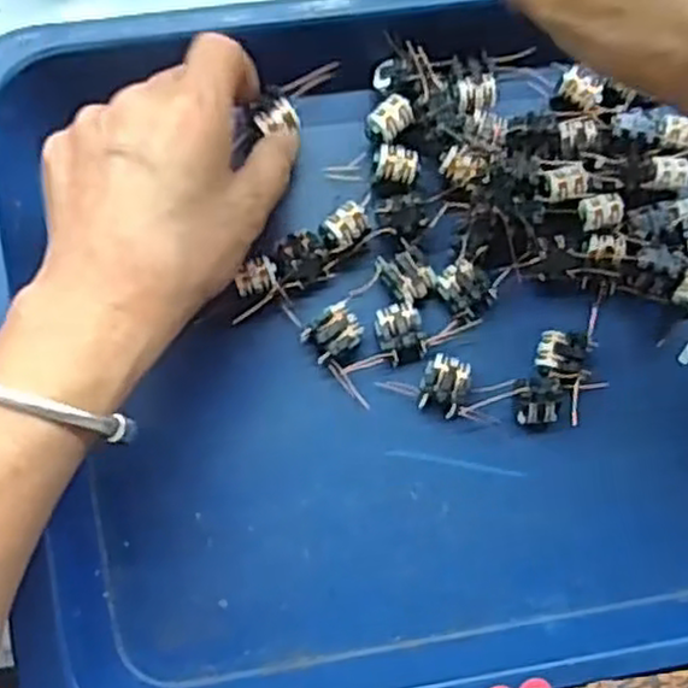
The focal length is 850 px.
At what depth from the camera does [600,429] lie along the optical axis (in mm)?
377

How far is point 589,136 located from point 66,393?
0.818 feet

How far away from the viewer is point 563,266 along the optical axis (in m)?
0.38

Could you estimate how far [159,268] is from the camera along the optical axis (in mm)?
301

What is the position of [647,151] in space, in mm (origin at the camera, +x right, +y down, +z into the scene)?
(135, -83, 387)

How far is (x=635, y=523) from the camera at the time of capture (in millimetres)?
372

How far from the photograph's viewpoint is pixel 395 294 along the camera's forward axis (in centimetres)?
37.8

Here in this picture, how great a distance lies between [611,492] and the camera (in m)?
0.37

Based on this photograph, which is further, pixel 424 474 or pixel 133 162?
pixel 424 474

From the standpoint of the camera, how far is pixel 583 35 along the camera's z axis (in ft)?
0.88

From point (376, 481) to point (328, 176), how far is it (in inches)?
5.36

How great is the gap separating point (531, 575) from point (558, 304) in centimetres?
12.2

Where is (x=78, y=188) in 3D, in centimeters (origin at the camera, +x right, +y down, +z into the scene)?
(-9.2, -5.2, 31.5)

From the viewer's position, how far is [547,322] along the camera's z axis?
380 millimetres

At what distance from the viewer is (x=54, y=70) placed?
36.4 centimetres

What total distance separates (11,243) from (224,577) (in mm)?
159

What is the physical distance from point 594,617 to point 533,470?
72mm

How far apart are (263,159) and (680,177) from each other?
180mm

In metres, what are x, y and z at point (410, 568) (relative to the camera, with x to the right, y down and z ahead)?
(0.030, 0.099, 0.361)

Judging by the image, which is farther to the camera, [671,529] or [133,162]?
[671,529]
